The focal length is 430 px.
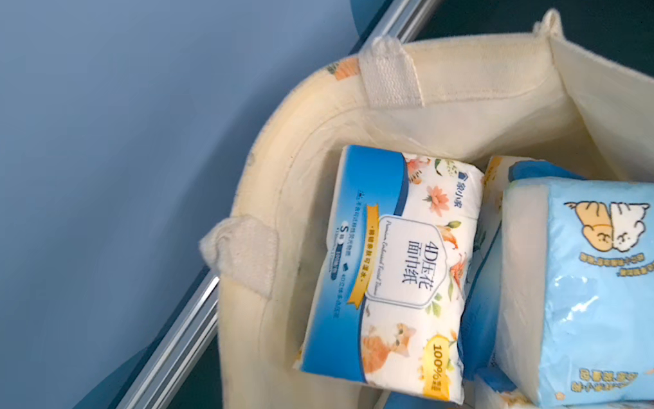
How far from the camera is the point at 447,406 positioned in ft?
0.816

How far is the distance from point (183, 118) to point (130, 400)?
0.267 m

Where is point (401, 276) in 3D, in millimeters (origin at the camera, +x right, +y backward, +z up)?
(42, -231, -37)

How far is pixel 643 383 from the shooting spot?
183 mm

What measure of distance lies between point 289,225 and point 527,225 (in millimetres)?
133

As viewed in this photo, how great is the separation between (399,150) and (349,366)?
0.392 ft

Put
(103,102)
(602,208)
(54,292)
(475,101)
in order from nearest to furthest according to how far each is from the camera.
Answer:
(602,208) → (475,101) → (103,102) → (54,292)

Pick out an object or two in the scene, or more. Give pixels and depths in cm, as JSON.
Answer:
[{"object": "pale blue pack", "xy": [647, 292], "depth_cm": 18.1}]

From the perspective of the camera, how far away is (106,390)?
0.487 m

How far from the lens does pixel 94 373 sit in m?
0.466

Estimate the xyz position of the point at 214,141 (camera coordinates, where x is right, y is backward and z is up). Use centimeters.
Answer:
(-10.0, -41.9, 5.5)

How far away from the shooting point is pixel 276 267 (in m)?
0.244

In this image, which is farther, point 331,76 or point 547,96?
point 331,76

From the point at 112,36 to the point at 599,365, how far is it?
1.144 ft

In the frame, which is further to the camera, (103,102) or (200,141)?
(200,141)

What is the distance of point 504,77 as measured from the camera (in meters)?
0.196

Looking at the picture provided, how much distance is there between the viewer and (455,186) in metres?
0.241

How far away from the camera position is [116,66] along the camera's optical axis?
331 mm
